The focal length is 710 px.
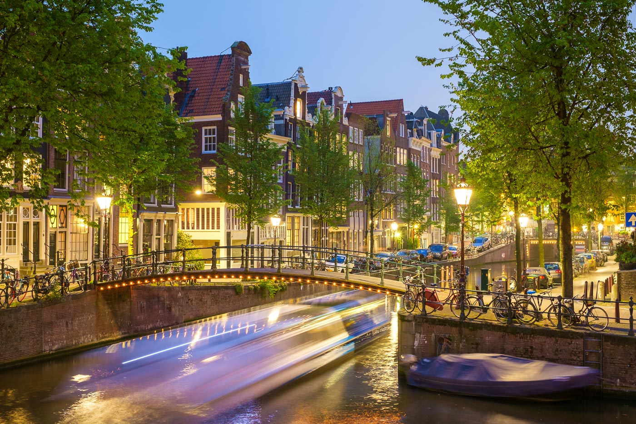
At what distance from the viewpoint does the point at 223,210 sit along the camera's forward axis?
149 feet

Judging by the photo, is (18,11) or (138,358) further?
(138,358)

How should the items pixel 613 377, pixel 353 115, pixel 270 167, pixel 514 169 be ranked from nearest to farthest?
pixel 613 377 → pixel 514 169 → pixel 270 167 → pixel 353 115

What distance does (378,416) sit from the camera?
56.9 ft

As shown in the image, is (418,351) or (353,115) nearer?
(418,351)

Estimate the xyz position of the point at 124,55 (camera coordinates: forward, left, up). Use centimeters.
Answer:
(2061, 560, 452)

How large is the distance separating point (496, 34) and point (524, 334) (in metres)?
8.34

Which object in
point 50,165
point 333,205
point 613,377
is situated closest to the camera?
point 613,377

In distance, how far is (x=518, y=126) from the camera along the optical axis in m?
20.9

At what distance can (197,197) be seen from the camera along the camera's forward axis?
4584 cm

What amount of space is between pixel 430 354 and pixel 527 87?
8.01 m

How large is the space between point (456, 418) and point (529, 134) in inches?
345

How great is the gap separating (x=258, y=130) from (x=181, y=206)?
9623 mm

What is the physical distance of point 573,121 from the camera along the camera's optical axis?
1970cm

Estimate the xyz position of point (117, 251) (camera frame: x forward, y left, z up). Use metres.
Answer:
(36.25, 10.18, -1.99)

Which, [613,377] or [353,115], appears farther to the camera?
[353,115]

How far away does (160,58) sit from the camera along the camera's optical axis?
2167 centimetres

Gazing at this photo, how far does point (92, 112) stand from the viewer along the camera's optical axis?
803 inches

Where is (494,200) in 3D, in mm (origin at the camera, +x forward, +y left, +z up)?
(34656, -8601, 574)

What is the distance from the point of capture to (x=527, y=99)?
20.5 meters

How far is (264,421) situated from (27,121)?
34.4ft

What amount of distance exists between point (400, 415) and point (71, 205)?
441 inches

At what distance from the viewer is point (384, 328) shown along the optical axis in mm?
31297
